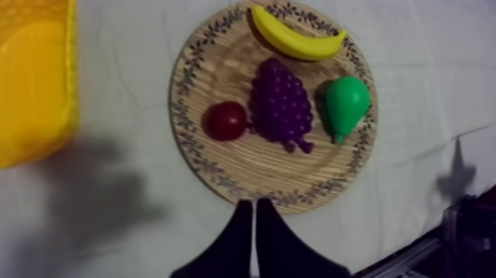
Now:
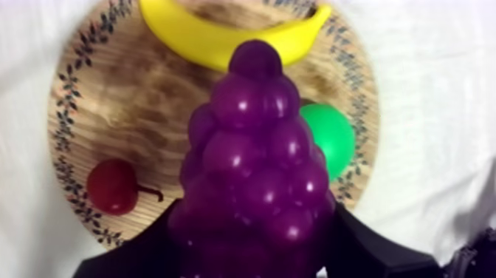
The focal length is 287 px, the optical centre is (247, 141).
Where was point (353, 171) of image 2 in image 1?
[366, 125]
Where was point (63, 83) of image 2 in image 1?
[192, 51]
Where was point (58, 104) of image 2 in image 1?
[186, 63]
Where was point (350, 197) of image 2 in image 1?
[367, 143]
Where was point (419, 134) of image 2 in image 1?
[401, 111]
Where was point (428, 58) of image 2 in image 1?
[399, 66]
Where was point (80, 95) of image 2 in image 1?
[203, 60]
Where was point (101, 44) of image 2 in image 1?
[222, 33]
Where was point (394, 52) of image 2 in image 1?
[379, 60]
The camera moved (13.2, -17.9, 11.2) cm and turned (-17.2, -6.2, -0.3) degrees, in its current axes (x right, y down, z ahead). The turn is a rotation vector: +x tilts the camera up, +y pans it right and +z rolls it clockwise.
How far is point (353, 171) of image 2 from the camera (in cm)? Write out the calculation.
Match in image 1: (366, 125)
Lens distortion: too large to triangulate
Depth by eye ≈ 27.6 cm
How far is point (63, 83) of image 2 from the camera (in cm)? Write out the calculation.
Match in image 1: (192, 51)
Lens distortion: too large to triangulate
Depth by eye ≈ 21.8 cm
